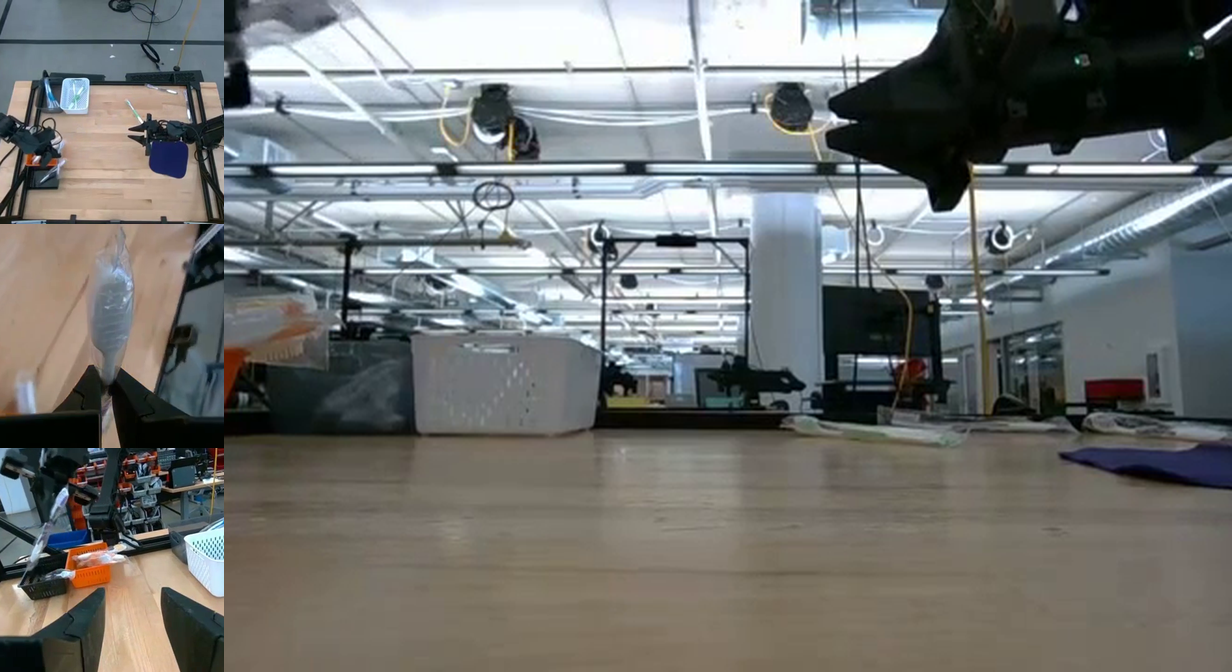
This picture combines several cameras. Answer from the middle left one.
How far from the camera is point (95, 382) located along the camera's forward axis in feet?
0.271

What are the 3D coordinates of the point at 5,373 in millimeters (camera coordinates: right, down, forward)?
(-139, 48, 246)

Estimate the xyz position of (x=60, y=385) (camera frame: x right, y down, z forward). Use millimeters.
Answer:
(-77, 74, 291)

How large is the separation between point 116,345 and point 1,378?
216mm

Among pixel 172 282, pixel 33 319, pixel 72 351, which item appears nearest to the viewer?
pixel 33 319

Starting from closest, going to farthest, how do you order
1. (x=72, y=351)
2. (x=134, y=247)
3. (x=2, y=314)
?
(x=2, y=314) < (x=72, y=351) < (x=134, y=247)

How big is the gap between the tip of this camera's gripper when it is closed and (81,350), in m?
0.221

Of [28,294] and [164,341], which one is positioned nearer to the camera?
[28,294]

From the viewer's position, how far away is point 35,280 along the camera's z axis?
0.292m

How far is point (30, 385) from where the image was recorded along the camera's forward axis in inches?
10.41

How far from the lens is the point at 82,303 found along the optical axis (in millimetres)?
339

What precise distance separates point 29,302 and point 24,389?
4.82 inches

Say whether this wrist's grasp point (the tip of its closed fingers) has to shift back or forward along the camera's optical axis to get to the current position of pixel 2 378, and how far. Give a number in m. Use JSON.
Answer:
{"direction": "forward", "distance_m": 0.133}

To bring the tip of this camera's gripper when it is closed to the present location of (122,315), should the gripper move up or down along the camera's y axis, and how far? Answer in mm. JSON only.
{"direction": "up", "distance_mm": 29}

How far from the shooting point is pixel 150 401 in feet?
0.225

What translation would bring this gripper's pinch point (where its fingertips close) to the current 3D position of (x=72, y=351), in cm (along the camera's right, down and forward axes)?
(-5.9, 0.4, 20.4)

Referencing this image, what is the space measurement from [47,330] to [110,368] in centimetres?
22.3

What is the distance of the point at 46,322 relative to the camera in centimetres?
29.4

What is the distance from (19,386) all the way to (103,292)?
227 millimetres

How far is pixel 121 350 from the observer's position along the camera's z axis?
0.092 meters

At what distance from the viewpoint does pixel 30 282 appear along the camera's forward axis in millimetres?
287

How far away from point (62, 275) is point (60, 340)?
0.106 m

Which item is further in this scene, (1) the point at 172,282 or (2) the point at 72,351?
(1) the point at 172,282

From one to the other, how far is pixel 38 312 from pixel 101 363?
227 mm

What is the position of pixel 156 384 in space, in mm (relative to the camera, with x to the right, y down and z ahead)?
(91, 99, 427)

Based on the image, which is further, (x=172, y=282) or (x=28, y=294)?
(x=172, y=282)

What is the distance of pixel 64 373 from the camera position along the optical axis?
0.983 ft
